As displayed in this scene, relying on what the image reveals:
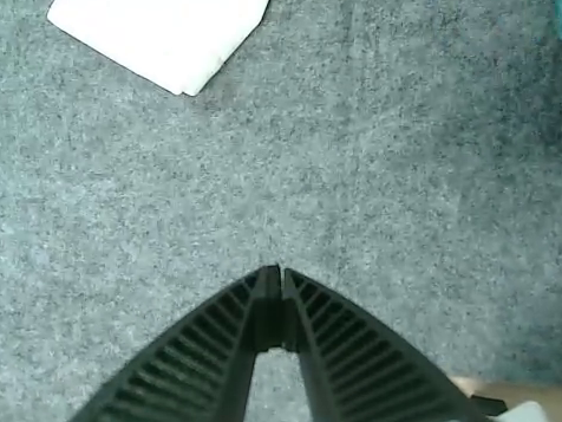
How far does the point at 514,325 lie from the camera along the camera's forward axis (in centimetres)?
21.9

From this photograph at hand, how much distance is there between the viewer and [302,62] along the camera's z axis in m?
0.235

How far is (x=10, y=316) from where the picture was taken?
0.294 meters

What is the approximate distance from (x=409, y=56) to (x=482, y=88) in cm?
3.3

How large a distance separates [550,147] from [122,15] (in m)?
0.196

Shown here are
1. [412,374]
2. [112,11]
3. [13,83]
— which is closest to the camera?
[412,374]

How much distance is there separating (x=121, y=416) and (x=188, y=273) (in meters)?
0.175

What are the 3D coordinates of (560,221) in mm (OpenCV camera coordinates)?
(113, 4, 211)

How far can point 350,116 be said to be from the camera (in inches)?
9.11

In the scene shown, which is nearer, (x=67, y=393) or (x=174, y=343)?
(x=174, y=343)

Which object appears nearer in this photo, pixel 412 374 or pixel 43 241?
pixel 412 374

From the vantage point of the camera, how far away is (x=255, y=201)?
9.75 inches

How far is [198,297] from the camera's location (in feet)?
0.857

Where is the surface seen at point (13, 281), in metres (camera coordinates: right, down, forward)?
(-0.140, 0.037, 0.291)

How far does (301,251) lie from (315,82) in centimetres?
7.6

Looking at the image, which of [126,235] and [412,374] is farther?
[126,235]

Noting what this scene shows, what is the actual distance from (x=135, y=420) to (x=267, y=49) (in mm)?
185

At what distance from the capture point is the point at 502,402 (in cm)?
22.5

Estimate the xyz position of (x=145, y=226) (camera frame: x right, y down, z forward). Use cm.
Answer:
(-6.6, 0.7, 26.5)

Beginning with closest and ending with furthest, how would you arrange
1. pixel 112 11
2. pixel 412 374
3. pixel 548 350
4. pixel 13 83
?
1. pixel 412 374
2. pixel 548 350
3. pixel 112 11
4. pixel 13 83

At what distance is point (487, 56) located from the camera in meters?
0.213

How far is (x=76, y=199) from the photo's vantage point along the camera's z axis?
0.275 m

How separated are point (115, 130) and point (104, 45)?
0.040 m
